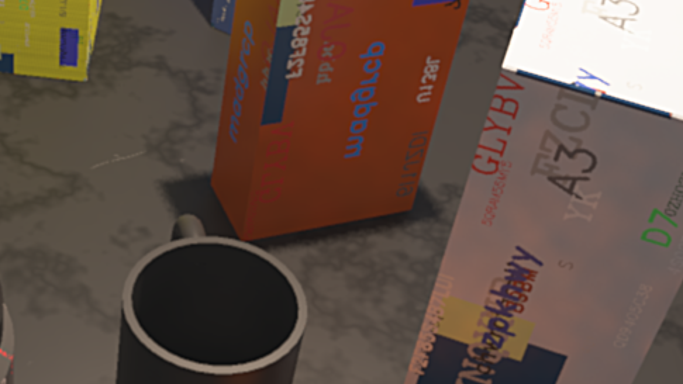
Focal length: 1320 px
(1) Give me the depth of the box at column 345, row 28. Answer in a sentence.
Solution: The photo places the box at column 345, row 28 at a depth of 54.6 centimetres.
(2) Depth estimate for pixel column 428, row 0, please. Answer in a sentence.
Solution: From where the picture was taken, pixel column 428, row 0 is about 55.5 centimetres away.
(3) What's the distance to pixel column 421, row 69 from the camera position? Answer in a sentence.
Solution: Seen from the camera, pixel column 421, row 69 lies at a depth of 58.1 centimetres.
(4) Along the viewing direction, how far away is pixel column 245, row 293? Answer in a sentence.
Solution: Along the camera's viewing axis, pixel column 245, row 293 is 50.7 centimetres out.
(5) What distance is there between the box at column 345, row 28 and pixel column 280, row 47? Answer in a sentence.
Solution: A string stretched from the box at column 345, row 28 to pixel column 280, row 47 would measure 2.9 centimetres.
